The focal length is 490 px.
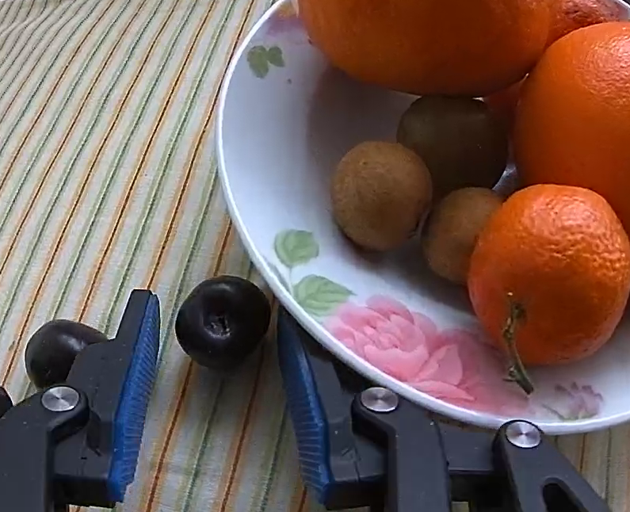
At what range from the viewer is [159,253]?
143mm

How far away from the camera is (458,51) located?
107 mm

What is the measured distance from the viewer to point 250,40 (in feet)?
0.458

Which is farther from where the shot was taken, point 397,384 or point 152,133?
point 152,133

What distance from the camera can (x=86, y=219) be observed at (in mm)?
149

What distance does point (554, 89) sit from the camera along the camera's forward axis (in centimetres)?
10.4

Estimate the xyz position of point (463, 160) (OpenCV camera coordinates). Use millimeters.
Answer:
(40, -24, 123)

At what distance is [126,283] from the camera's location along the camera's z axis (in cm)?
13.8

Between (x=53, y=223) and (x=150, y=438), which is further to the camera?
(x=53, y=223)

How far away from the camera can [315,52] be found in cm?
15.0

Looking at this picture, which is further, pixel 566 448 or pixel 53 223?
pixel 53 223

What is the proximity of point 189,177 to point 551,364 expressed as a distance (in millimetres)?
123

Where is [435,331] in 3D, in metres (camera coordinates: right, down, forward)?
(0.028, 0.017, 0.108)

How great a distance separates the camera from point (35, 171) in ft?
0.523

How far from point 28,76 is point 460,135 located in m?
0.186

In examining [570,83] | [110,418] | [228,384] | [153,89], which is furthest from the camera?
[153,89]

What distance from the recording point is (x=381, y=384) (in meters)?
0.091

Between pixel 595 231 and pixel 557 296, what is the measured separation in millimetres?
14

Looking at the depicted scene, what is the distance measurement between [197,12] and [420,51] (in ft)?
0.447

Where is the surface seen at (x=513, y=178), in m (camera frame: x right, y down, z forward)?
(0.057, -0.020, 0.130)

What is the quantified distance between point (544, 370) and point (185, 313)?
0.083 meters

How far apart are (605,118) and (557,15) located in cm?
6.4

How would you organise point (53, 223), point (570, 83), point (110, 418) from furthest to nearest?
point (53, 223) → point (570, 83) → point (110, 418)
